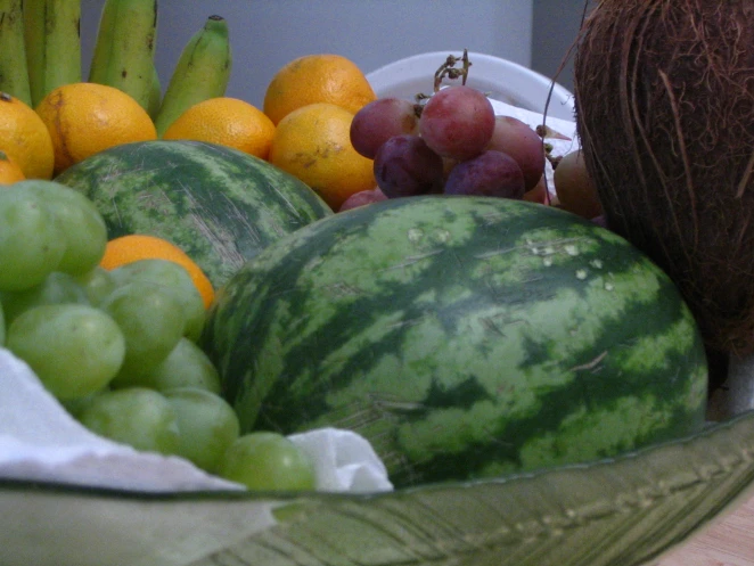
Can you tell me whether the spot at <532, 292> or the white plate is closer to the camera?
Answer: The nearer one is the spot at <532, 292>.
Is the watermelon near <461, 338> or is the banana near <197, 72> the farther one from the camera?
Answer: The banana.
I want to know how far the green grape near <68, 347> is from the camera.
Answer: 31.3 cm.
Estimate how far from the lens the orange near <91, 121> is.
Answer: Estimated at 59.6 cm.
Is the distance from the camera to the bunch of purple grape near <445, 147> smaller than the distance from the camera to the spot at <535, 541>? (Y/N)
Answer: N
